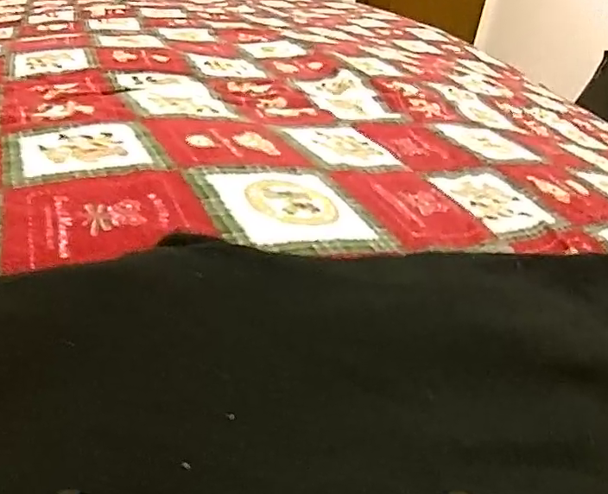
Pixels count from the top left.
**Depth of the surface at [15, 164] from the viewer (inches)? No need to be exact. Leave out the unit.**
11

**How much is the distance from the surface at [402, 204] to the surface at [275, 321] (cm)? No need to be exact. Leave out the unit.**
17

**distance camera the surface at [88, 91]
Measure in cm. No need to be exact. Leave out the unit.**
41

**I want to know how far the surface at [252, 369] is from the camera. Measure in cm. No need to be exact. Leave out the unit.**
16

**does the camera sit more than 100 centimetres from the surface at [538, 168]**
No

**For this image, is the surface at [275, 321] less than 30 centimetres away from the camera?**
Yes

